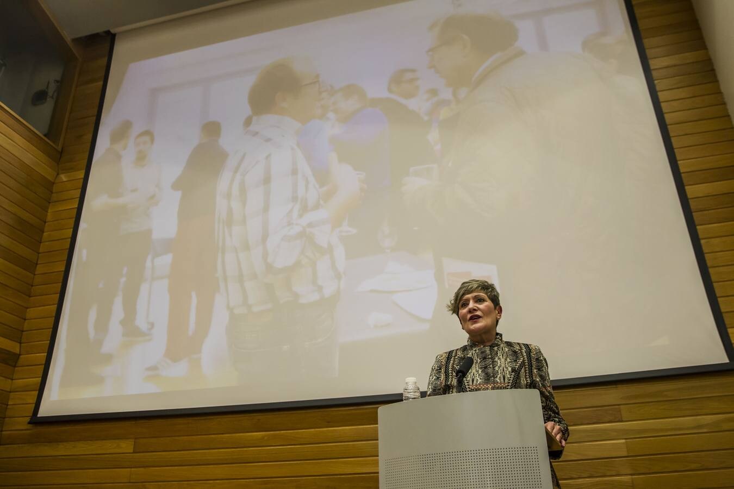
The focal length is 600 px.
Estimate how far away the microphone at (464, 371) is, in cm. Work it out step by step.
Opposite edges: (471, 357), (457, 392)
Real size parallel to the image plane ≈ 12.2 cm
Size in the image = √((471 − 457)² + (392 − 357)²) = 38 px
Depth = focal length × real size / size in the image = 600 × 12.2 / 38 = 192.6 cm
